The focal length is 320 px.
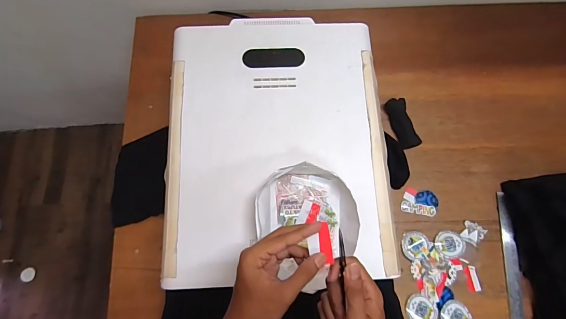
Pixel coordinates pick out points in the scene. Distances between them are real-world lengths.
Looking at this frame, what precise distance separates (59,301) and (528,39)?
195.3 cm

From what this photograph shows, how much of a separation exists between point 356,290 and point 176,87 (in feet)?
1.58

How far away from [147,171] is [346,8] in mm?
711

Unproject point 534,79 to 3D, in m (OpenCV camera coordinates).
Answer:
(0.659, -0.209, 0.833)

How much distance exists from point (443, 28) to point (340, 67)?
44.9 cm

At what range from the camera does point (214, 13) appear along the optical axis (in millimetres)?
913

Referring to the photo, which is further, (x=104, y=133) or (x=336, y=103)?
(x=104, y=133)

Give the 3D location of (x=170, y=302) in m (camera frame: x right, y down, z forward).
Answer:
(-0.220, 0.280, 0.621)

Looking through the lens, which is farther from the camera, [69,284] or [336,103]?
[69,284]

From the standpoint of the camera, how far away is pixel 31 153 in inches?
61.85

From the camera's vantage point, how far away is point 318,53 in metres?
0.64

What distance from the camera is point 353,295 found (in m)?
0.37

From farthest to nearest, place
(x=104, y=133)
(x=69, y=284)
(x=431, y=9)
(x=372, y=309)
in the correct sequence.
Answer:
(x=104, y=133)
(x=69, y=284)
(x=431, y=9)
(x=372, y=309)

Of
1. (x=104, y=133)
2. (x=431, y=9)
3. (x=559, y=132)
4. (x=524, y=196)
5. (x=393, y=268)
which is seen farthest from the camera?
(x=104, y=133)

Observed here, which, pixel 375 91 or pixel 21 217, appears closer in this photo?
pixel 375 91

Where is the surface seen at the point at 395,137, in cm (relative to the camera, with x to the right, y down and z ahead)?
(27.3, -5.2, 76.6)

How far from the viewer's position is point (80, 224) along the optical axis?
1469mm

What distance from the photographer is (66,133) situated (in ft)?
5.12

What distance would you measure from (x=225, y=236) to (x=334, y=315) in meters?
0.22

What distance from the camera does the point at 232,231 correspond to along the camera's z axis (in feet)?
1.77

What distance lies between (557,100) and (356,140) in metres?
0.62

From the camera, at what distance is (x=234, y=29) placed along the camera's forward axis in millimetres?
653

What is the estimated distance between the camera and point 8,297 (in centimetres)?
137.4
